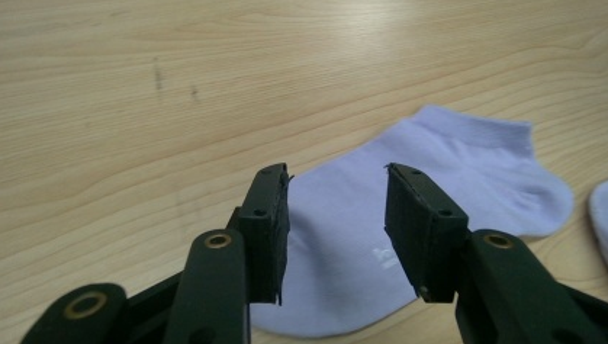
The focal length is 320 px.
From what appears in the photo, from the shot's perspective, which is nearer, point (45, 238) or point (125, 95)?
point (45, 238)

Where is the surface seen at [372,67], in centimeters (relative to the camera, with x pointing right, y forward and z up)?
(4.7, 21.7, 7.2)

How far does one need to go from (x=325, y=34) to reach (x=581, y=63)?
0.625 feet

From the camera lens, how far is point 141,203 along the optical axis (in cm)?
16.1

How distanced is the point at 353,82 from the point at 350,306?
0.139m

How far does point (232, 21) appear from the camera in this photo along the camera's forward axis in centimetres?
23.1

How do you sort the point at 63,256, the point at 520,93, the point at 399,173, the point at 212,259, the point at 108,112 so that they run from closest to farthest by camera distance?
the point at 212,259 < the point at 399,173 < the point at 63,256 < the point at 108,112 < the point at 520,93

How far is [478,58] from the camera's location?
227mm

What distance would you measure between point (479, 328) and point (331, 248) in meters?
0.089

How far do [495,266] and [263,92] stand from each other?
16.9 cm

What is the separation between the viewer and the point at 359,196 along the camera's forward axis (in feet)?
0.552

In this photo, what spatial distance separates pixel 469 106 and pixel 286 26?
0.140 meters

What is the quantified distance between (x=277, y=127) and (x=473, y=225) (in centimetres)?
11.9

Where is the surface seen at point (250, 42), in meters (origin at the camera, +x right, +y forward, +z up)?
(-0.038, 0.221, 0.091)

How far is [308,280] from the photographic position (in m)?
0.143

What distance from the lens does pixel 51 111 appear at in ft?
0.609

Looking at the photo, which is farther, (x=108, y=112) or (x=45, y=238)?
(x=108, y=112)

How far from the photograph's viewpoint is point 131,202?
0.530 ft

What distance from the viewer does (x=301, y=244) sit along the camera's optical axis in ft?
0.493

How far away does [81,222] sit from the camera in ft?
0.509

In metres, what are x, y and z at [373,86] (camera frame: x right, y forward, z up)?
(0.046, 0.209, 0.057)

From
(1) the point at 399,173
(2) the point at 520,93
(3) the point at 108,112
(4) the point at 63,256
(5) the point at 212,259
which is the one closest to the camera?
(5) the point at 212,259

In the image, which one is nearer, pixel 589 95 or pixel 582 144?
pixel 582 144
